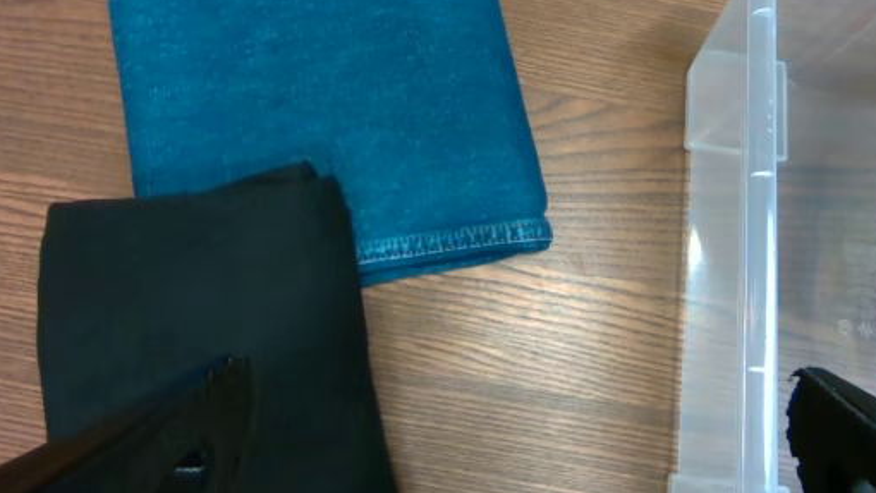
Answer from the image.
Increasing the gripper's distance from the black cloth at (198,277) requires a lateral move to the right.
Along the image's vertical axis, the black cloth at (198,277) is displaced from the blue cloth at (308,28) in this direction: down.
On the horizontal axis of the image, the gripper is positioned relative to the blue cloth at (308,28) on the right.
